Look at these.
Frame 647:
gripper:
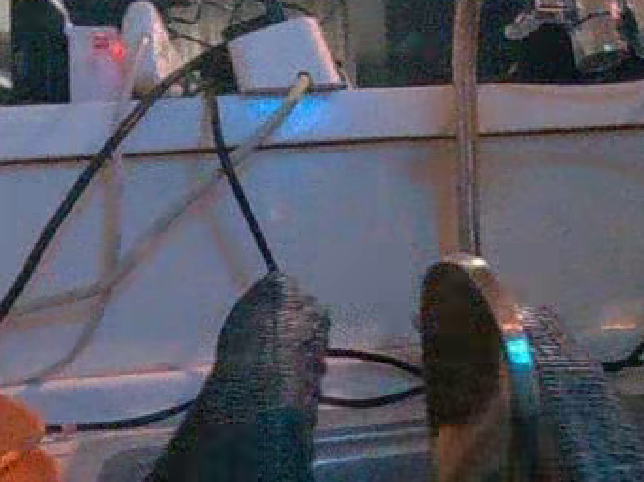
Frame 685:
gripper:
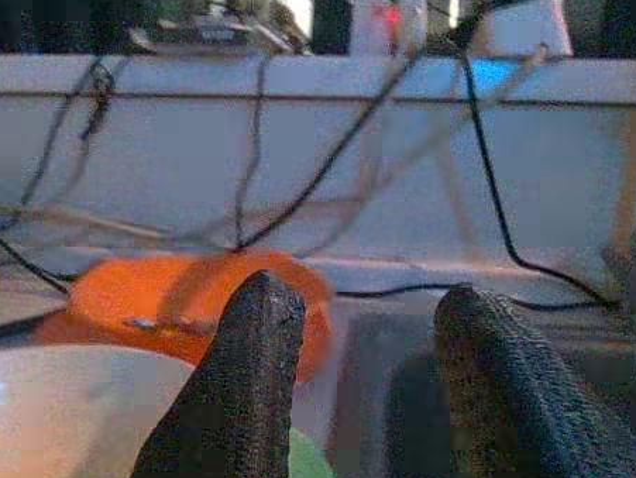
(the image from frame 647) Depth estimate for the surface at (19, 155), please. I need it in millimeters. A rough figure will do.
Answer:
Somewhere near 522 mm.
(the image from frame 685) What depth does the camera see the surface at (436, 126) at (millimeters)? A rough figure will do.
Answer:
553 mm, roughly.
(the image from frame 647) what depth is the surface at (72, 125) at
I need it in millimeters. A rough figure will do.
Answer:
The surface at (72, 125) sits about 525 mm away.
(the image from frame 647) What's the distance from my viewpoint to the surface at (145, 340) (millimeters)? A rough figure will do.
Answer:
Close to 568 mm.
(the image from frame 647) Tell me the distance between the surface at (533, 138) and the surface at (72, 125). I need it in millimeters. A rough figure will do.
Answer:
Estimated: 342 mm.
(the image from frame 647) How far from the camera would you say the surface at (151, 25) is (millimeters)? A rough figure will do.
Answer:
The depth is 555 mm.
